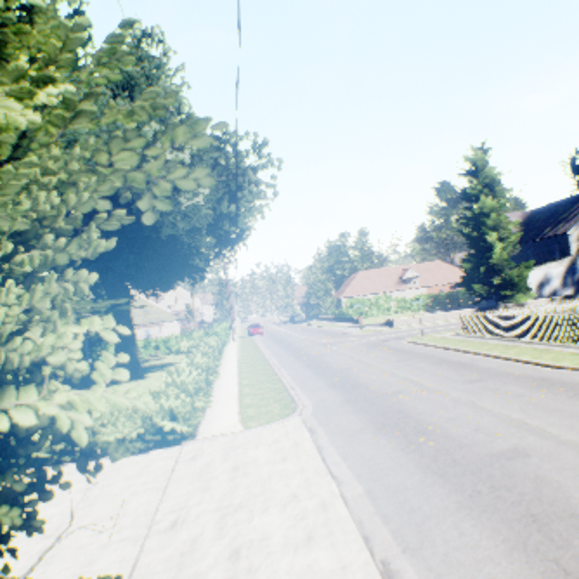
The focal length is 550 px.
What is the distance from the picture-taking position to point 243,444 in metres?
13.8

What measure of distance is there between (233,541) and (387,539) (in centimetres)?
221

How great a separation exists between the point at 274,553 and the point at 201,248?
2463cm

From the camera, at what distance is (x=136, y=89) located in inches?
1314

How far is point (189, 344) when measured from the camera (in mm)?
54488

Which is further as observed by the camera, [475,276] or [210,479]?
[475,276]

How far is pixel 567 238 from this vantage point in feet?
185

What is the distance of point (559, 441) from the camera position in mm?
10999

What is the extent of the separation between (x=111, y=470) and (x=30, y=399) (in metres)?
12.1

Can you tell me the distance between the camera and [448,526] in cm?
777

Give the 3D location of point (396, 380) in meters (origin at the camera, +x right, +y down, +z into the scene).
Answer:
(3.99, 3.42, 21.01)

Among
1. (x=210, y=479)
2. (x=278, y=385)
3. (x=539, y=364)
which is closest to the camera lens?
(x=210, y=479)

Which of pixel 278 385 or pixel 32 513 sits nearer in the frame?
pixel 32 513

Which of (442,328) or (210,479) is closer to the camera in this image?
(210,479)

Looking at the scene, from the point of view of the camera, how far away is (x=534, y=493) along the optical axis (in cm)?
854

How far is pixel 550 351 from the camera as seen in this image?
22713mm

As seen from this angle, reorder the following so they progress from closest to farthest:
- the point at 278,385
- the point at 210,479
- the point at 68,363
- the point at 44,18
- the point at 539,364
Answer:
1. the point at 68,363
2. the point at 44,18
3. the point at 210,479
4. the point at 539,364
5. the point at 278,385

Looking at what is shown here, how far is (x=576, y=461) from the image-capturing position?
9688mm

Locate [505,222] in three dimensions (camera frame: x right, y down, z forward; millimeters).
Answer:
(20172, -6274, 52198)

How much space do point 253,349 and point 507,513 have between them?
38.9 m

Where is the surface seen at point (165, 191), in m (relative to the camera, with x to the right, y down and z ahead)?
(-0.65, -0.52, 2.90)

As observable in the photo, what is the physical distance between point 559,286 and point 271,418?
1907 inches

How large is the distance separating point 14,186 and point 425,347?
30979mm
